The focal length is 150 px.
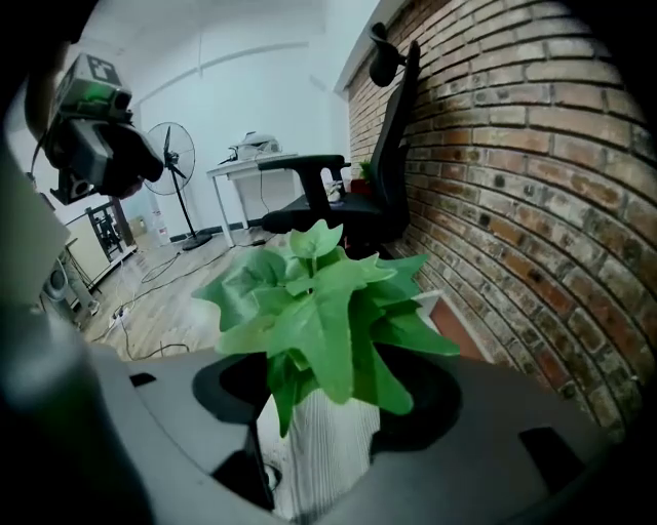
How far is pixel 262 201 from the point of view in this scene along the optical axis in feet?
5.851

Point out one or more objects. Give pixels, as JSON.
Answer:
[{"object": "white ribbed pot", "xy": [325, 451]}, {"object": "leaves", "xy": [319, 309]}]

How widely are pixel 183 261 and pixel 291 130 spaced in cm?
178.0

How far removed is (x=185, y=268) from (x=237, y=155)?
1142 mm

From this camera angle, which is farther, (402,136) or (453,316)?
(402,136)

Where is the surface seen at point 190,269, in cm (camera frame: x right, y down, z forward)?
(-124.2, 7.8, 117.4)

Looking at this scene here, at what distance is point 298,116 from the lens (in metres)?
1.269

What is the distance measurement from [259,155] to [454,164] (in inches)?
51.30

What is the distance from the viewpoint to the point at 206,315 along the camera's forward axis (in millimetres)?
743

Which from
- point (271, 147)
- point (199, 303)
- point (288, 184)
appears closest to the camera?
point (199, 303)

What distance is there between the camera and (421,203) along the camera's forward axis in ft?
1.968

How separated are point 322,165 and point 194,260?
5.322 feet

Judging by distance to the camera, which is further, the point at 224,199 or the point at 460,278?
the point at 224,199

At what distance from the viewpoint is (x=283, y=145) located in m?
1.414

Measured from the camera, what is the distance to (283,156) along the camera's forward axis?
106.5 centimetres

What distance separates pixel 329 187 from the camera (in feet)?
2.545

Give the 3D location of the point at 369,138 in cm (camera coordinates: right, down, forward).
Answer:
(32.3, -90.7, 96.7)

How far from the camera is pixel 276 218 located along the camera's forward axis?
545mm
